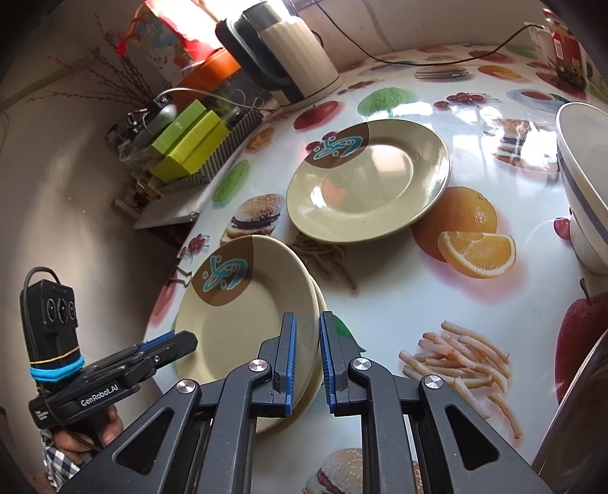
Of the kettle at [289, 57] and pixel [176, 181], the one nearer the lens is the kettle at [289, 57].
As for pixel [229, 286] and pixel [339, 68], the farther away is pixel [339, 68].
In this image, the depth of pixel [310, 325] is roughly 12 centimetres.
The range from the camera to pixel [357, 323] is 14 centimetres.
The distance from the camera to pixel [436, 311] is 12 centimetres.
